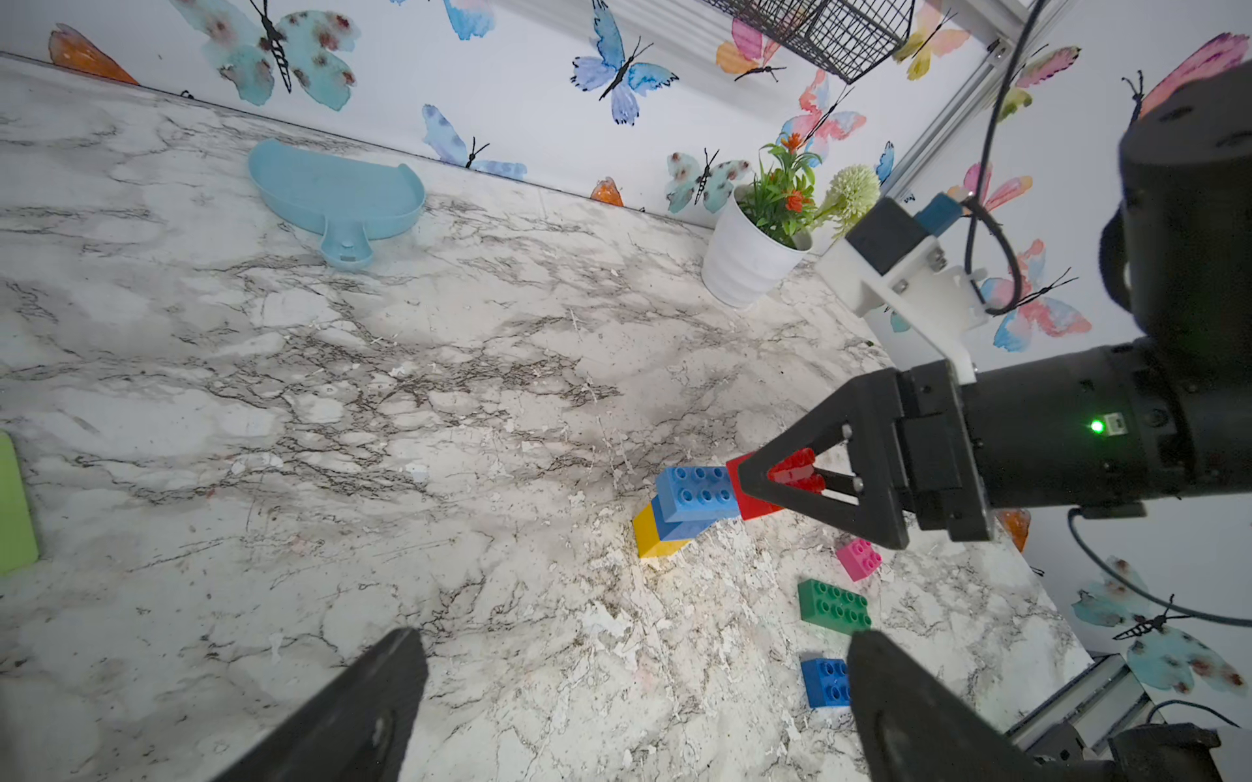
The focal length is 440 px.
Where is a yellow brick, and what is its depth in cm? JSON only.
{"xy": [654, 547], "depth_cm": 34.9}
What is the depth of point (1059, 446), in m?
0.148
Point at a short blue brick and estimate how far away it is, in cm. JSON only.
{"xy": [823, 672], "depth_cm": 35.4}
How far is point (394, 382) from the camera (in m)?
0.364
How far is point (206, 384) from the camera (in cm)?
30.7
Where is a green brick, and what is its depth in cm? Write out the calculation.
Position in the image: (832, 607)
Edge pixels: (799, 596), (871, 620)
Size in pixels = √((871 - 799)² + (620 - 596)²) = 76 px
True size ≈ 6.8 cm
Depth = focal length · true size / size in pixels = 440 · 6.8 / 76 = 39.4 cm
